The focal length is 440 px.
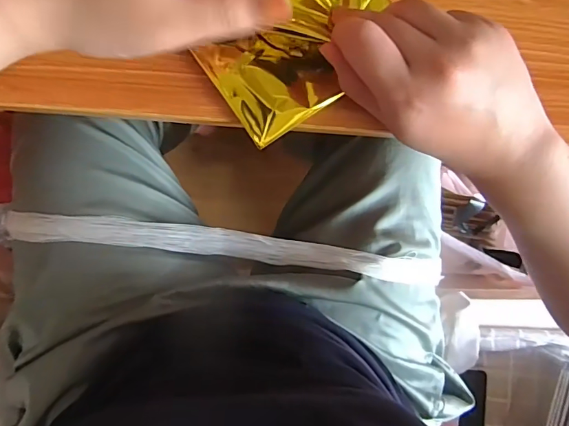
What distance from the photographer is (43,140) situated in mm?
460

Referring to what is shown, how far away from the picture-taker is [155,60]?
26.7 centimetres

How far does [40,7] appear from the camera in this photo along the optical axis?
179 millimetres

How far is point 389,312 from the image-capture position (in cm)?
48.3

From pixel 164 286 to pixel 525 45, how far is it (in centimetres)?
40.0

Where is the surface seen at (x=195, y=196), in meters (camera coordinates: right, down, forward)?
(-0.193, -0.040, 0.978)

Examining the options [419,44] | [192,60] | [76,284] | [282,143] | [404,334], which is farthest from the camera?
[282,143]

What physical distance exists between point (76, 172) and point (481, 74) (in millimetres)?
406

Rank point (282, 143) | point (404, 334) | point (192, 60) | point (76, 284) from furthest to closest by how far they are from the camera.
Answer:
point (282, 143) > point (404, 334) > point (76, 284) > point (192, 60)

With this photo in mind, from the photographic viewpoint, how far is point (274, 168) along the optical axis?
3.113 ft

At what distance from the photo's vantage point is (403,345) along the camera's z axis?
50.2 centimetres

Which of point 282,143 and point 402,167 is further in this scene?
point 282,143

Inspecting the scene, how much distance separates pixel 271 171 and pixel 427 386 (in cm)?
56.1

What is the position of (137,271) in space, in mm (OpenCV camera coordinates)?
(-152, 59, 475)

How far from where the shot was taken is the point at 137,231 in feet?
1.577

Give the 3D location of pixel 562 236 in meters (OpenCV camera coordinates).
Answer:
(0.188, 0.016, 0.292)

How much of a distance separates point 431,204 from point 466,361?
0.234m

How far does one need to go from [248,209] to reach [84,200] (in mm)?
516

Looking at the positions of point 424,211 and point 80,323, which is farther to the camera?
point 424,211

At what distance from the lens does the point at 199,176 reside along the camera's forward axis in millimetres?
972

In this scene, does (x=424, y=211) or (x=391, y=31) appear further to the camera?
(x=424, y=211)

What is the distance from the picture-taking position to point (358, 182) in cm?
50.8

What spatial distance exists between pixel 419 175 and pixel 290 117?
0.912 ft
